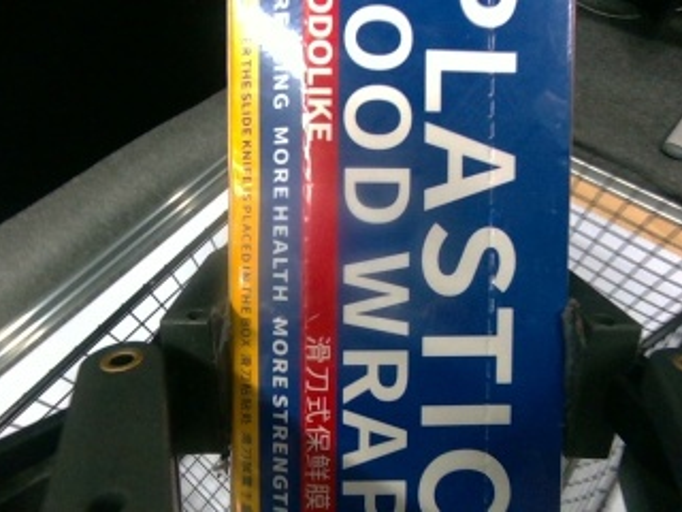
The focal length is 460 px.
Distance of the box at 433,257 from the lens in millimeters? 61
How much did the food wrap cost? I can't tell what it cost from the photo.
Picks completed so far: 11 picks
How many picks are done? So far, 11 picks are done.
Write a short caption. A blue, red and yellow box of plastic food wrap is held between dark gripper fingers above a wire grid.
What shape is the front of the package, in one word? Rectangular
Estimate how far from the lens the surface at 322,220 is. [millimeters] 61
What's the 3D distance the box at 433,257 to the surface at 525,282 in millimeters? 13
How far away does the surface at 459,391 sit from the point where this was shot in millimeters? 63
